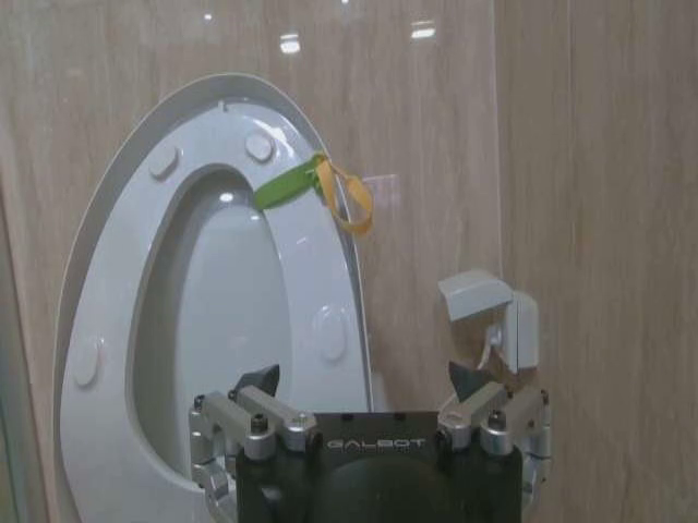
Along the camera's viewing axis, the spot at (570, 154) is 53.4 centimeters out.
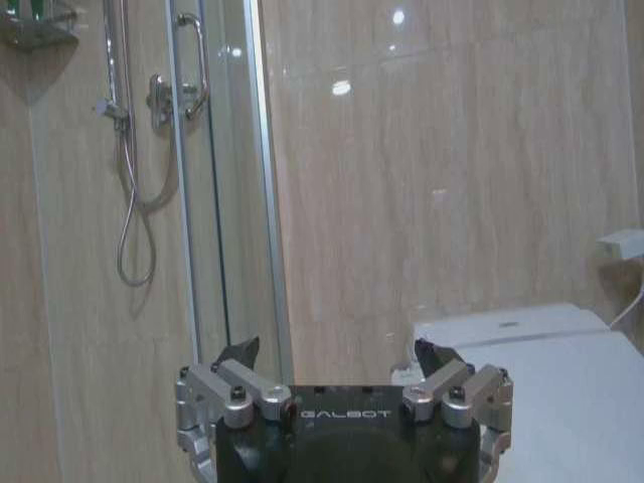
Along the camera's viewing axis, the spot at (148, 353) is 112.0 centimeters out.
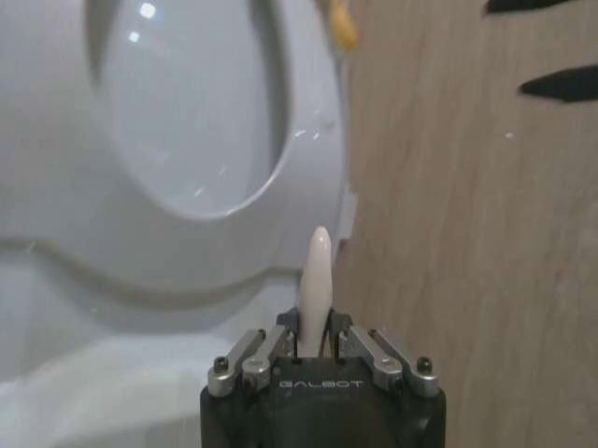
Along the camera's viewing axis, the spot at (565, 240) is 45.9 centimeters out.
